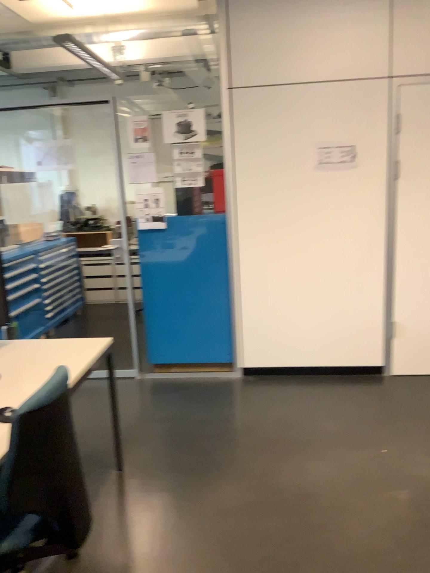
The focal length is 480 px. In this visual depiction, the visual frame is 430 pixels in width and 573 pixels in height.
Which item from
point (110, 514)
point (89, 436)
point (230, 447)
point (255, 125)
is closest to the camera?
point (110, 514)

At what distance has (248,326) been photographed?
361 cm

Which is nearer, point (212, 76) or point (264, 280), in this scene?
point (264, 280)

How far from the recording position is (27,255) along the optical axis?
4551 millimetres

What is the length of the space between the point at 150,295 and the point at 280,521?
1990 millimetres

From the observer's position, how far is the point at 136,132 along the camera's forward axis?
336cm

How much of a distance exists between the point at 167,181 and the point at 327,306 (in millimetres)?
1474

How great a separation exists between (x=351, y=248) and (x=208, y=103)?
5.08 ft

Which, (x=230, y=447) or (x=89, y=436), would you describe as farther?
(x=89, y=436)

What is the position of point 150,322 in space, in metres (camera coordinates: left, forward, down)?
(0.51, 3.69, 0.29)

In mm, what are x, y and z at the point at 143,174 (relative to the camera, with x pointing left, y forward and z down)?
(521, 3436, -791)

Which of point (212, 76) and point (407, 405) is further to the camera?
point (212, 76)

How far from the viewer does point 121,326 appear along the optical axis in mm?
4816

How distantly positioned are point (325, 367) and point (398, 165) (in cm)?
155

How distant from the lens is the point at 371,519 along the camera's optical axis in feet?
6.82

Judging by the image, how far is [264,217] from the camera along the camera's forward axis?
11.2 ft

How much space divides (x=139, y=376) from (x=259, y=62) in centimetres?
245

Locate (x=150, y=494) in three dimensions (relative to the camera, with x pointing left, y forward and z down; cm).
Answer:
(32, 231, 101)

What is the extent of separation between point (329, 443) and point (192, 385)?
1.22 metres

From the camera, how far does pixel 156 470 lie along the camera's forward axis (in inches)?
98.7

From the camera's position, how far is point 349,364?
363cm

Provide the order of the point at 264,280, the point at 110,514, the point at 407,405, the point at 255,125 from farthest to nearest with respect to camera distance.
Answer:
the point at 264,280, the point at 255,125, the point at 407,405, the point at 110,514

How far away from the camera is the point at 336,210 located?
11.1 feet
